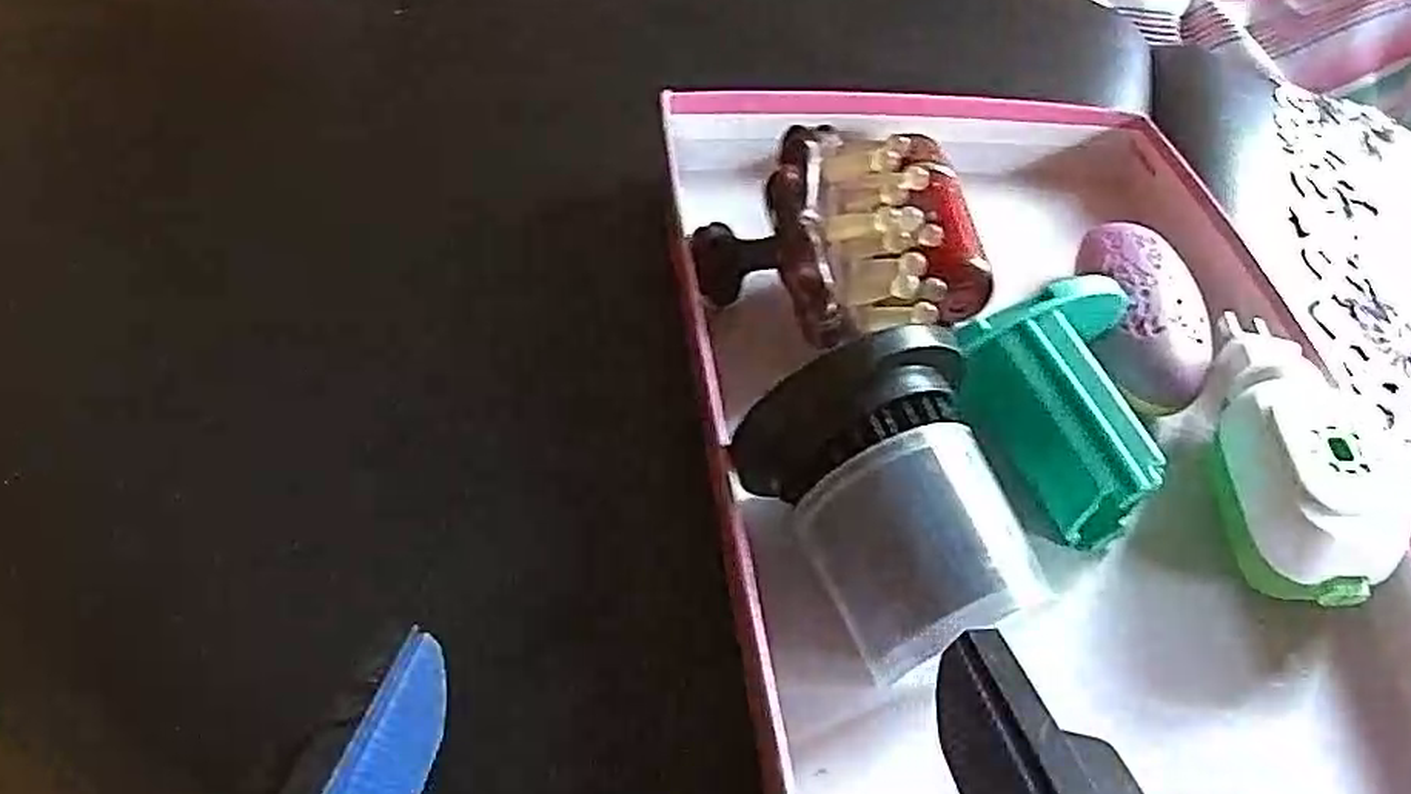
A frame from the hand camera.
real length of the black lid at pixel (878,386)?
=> 0.056 metres
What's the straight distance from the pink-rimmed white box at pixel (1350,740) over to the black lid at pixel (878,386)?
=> 0.162 metres
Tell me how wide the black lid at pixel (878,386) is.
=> 0.021 metres
